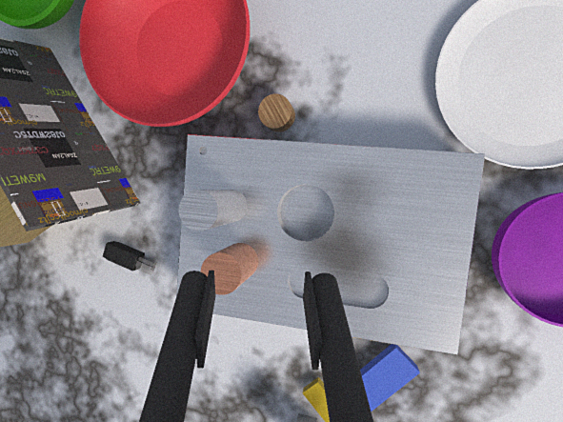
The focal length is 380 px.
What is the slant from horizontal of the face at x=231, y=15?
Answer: around 36 degrees
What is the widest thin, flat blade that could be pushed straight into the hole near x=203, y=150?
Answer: around 6 mm
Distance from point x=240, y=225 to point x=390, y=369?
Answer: around 160 mm
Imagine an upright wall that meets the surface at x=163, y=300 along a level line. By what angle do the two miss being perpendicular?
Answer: around 0 degrees
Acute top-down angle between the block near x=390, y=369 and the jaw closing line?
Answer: around 46 degrees
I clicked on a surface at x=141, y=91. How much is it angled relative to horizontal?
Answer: around 32 degrees
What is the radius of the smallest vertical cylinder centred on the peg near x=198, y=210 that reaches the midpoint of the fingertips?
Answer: around 58 mm
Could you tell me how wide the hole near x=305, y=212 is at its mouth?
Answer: around 41 mm
